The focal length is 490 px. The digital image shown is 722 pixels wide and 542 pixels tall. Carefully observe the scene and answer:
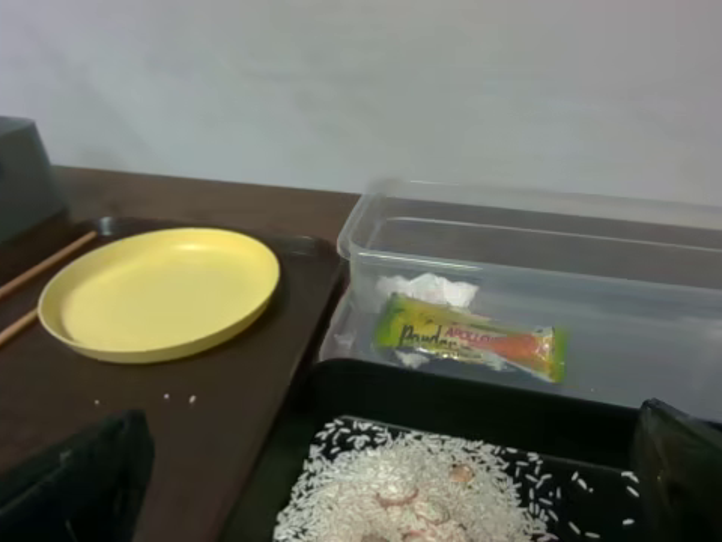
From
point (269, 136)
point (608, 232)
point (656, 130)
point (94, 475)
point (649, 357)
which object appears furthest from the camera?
point (269, 136)

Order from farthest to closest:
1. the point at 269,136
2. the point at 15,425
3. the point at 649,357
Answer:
the point at 269,136 → the point at 649,357 → the point at 15,425

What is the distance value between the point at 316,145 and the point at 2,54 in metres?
0.430

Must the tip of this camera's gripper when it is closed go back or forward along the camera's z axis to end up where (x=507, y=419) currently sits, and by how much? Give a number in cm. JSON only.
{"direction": "forward", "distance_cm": 18.8}

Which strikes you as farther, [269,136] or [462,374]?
[269,136]

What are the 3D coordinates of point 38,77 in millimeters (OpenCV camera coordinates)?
(-421, -253, 651)

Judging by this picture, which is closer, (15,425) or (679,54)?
(15,425)

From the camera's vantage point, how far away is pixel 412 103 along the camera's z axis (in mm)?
556

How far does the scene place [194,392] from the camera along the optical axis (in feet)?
1.077

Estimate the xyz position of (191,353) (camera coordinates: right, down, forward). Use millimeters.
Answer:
(-121, 59, 355)

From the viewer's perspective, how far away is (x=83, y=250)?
0.487 meters

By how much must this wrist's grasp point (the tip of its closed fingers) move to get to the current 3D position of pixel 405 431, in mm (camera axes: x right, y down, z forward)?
(24, 64, 204)

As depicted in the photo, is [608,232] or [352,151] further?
[352,151]

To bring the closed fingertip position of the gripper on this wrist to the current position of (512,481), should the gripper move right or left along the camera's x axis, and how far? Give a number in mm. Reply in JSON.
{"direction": "right", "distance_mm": 80}

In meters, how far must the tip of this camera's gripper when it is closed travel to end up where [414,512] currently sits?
0.178

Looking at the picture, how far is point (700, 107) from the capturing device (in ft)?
1.598

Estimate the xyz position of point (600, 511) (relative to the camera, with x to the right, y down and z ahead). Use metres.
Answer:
(0.128, 0.128, 0.253)

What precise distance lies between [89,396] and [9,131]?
13.58 inches

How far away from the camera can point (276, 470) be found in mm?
268

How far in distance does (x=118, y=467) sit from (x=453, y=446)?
23.3 cm

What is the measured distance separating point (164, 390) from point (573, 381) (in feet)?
0.910

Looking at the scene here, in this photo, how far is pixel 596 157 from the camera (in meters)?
0.535

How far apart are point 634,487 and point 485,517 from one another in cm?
8.9

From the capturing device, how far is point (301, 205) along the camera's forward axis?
59.8 cm

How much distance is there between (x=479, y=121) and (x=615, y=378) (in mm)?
329

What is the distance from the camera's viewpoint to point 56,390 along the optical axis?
0.330 meters

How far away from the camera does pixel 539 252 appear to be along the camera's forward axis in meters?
0.386
